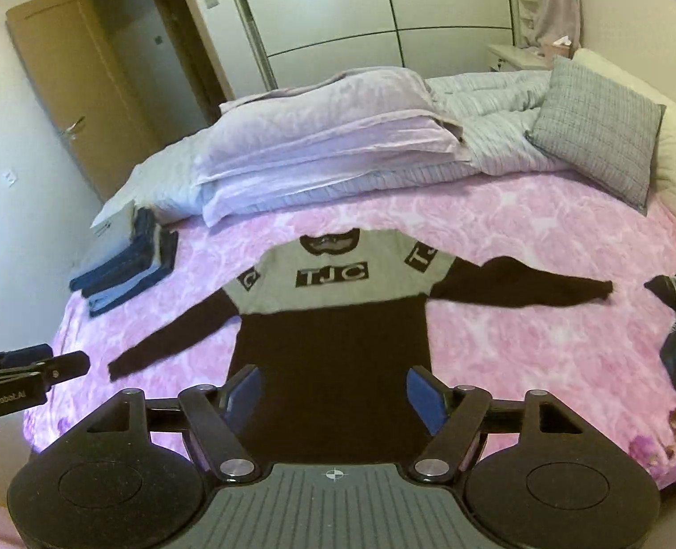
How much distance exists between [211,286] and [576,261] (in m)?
0.868

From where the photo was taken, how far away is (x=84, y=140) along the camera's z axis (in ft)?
5.327

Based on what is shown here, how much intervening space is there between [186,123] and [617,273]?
3.834 meters

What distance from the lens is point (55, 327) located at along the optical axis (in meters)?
1.476

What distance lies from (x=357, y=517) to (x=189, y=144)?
152.4cm

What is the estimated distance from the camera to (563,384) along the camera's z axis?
1.459 ft

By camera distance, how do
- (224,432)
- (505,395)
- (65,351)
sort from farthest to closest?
(65,351)
(505,395)
(224,432)

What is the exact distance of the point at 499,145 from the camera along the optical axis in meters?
0.792

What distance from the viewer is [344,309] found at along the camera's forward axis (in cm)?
66.5

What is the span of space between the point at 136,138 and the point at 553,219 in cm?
271.4

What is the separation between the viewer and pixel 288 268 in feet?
2.554

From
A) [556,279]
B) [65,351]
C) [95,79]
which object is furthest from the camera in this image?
[95,79]

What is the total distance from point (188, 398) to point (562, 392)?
563 mm

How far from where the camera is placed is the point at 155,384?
629mm

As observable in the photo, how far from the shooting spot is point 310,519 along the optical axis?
0.044 m

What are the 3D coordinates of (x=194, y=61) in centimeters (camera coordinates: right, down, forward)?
(-149.6, -227.5, 280.0)

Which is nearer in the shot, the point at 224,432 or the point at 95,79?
the point at 224,432

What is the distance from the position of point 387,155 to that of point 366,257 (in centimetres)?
28.0

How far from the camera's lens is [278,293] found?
0.734 metres

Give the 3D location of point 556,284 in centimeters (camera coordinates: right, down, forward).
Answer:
(44.0, 1.3, 57.5)

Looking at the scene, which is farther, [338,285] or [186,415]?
[338,285]

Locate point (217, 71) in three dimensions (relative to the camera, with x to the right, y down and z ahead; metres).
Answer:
(-0.847, -1.469, 1.979)

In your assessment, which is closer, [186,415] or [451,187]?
[186,415]
